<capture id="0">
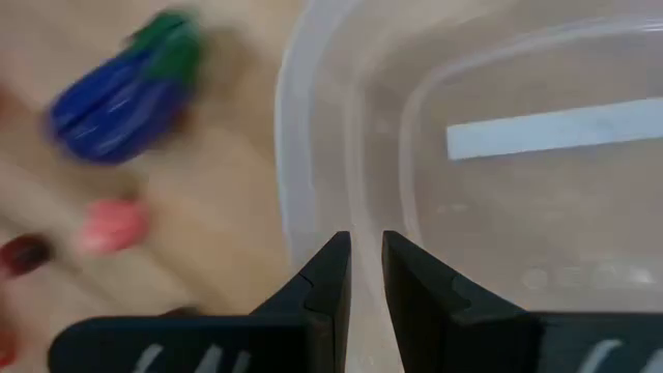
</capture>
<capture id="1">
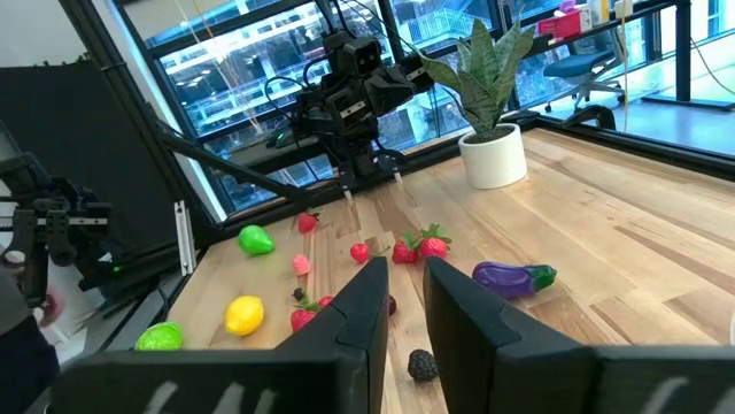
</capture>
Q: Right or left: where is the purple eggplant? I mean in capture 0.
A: left
